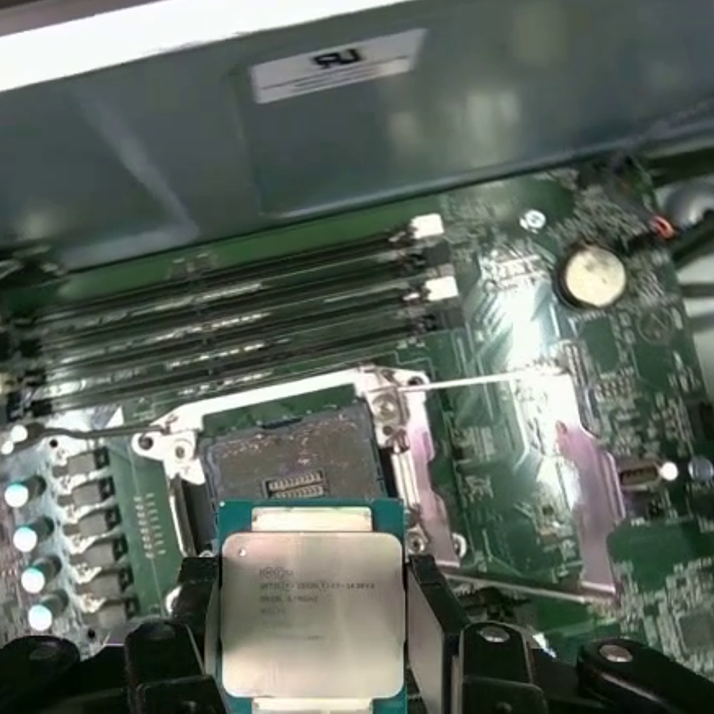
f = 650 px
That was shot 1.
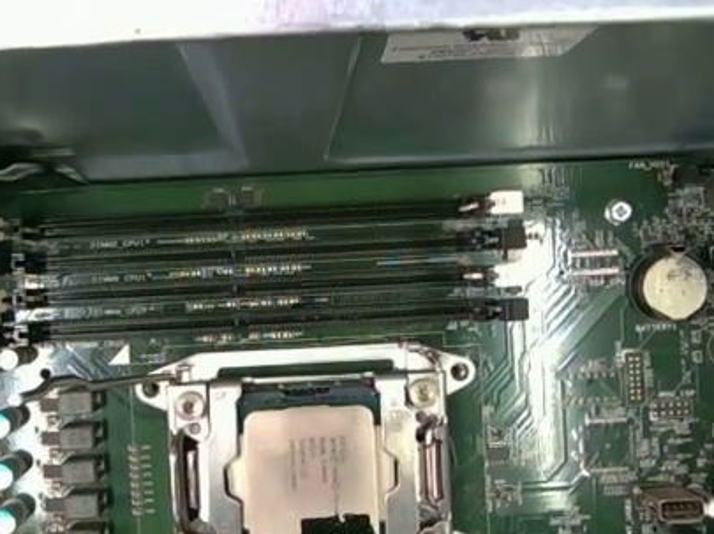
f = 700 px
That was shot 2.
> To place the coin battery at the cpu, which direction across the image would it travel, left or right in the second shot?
left
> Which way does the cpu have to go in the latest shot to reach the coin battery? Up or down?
up
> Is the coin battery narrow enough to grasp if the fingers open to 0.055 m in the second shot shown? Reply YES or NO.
YES
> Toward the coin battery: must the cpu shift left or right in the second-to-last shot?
right
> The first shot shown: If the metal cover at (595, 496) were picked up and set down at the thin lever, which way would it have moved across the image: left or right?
left
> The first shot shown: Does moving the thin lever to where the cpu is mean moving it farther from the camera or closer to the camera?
closer
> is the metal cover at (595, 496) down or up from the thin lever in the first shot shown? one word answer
down
